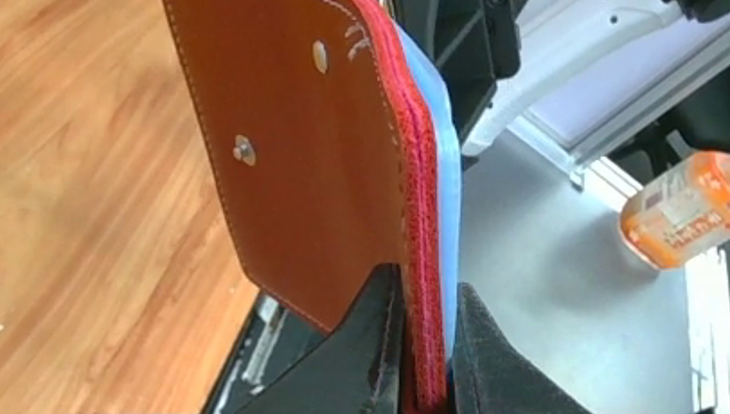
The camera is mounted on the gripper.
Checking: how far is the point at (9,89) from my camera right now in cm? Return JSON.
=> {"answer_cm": 58.8}
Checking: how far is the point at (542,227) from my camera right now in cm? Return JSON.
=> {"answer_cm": 86.9}
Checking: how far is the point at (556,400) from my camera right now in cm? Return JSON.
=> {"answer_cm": 8.6}
